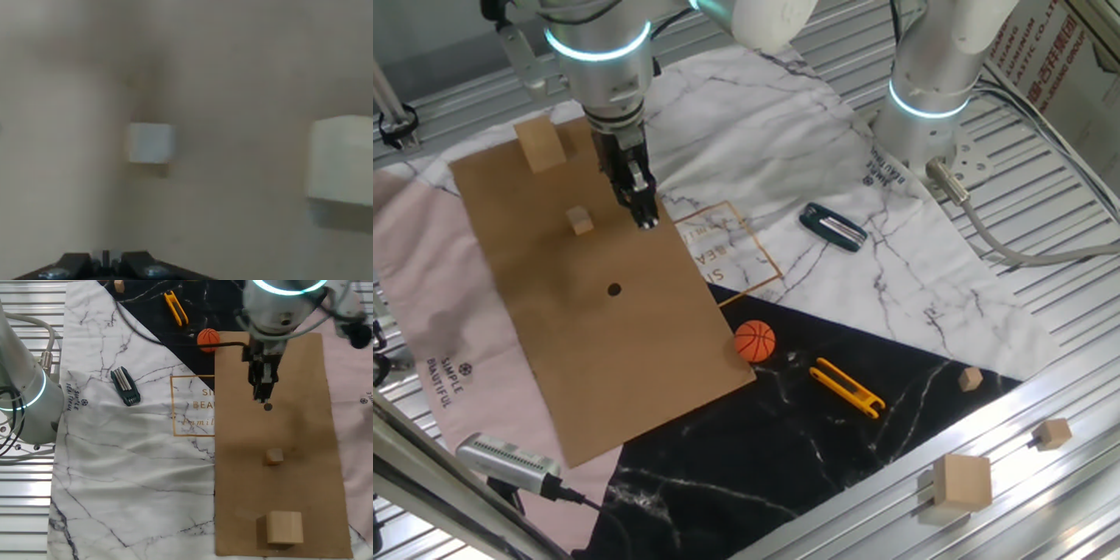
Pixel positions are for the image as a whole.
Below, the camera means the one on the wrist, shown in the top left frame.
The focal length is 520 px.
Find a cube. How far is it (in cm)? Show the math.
Pixel: (149, 142)
Edges: (127, 143), (174, 143)
Apparent size = 174 - 127 = 47 px
Physical size: about 3.7 cm
Depth = focal length * physical size / apparent size = 520 * 3.7 / 47 = 40.9 cm
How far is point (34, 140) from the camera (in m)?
0.425
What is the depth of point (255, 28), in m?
0.435
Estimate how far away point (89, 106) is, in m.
0.427
